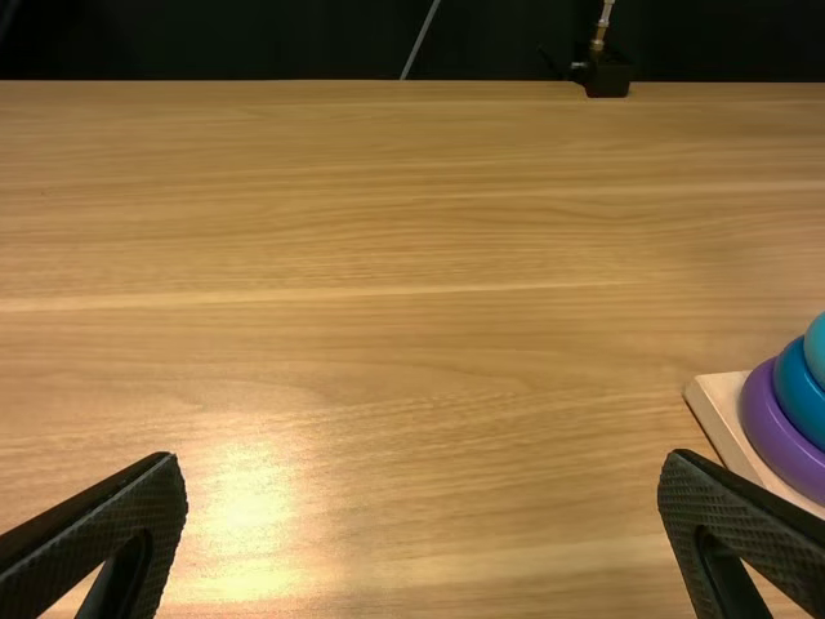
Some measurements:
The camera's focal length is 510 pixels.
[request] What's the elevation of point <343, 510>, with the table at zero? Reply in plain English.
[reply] Relative to the table, the height of point <343, 510> is 0.0 centimeters.
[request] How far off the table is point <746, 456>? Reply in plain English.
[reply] Relative to the table, the height of point <746, 456> is 1.8 centimeters.
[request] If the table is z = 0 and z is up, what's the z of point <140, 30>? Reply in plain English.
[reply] Measured up from the table, point <140, 30> is at 4.3 centimeters.
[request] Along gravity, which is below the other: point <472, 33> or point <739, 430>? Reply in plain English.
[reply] The one that's lower is point <739, 430>.
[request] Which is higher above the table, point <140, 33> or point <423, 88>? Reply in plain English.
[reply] Of point <140, 33> and point <423, 88>, point <140, 33> is higher.
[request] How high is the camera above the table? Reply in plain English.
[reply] The lens's height over the table is 21.0 centimeters.
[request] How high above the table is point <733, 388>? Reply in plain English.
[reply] Point <733, 388> is 1.9 centimeters above the table.
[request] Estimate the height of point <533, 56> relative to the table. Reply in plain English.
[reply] Measured up from the table, point <533, 56> is at 2.0 centimeters.
